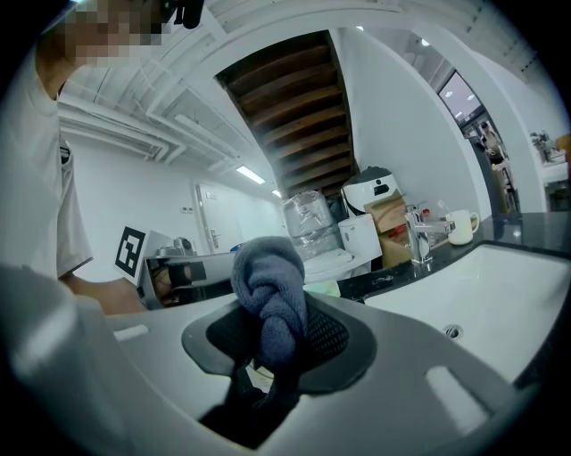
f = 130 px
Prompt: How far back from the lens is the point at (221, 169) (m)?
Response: 2.49

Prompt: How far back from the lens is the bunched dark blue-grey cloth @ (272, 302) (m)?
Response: 0.07

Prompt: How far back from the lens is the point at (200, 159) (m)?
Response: 2.10

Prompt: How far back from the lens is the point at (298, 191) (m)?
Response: 2.36

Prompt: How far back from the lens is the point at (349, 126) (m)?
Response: 1.43

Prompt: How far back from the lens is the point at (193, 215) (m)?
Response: 1.85

